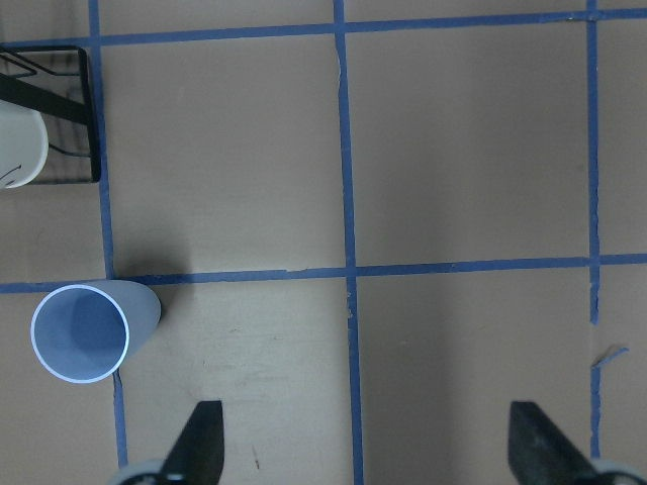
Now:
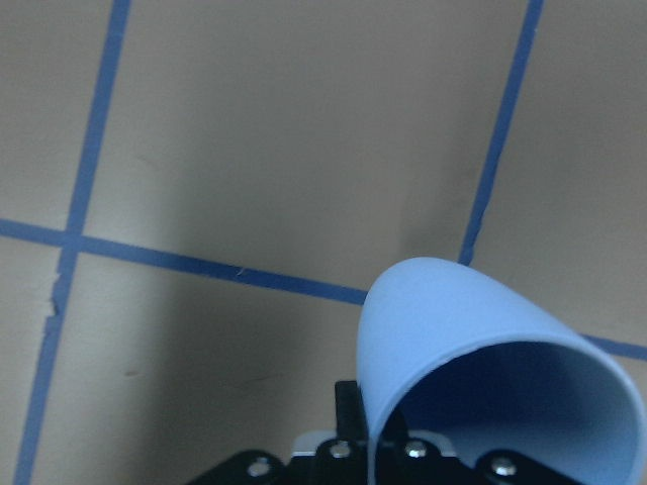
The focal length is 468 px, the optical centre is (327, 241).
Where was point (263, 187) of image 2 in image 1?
[468, 195]
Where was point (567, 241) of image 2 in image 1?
out of view
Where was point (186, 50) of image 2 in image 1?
[406, 128]
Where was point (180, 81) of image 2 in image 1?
[406, 147]
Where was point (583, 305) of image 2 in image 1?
out of view
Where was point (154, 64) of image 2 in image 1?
[390, 141]
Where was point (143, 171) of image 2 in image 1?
[397, 204]
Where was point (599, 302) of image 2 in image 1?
out of view
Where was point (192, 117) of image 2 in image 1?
[418, 165]
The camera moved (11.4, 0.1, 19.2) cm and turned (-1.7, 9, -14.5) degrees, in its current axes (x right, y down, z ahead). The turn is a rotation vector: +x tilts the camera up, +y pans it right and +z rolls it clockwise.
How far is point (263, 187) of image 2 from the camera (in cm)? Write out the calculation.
Match in image 1: (468, 195)
Lens distortion: small
With the camera's turn undone = (468, 195) rotated by (1.7, -9, 14.5) degrees = (400, 209)
Parallax in x = 400 - 263 = 137 px
Pixels from centre = 400 - 327 = 73 px
Depth = (focal length * move right - pixels from centre * move ahead) / parallax = (468 * 11.4 - 73 * 19.2) / 137 = (5335.2 - 1401.6) / 137 = 3933.6 / 137 = 28.7 cm
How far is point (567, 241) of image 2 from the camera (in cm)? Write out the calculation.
Match in image 1: out of view, so can't triangulate
Estimated depth: about 31.3 cm
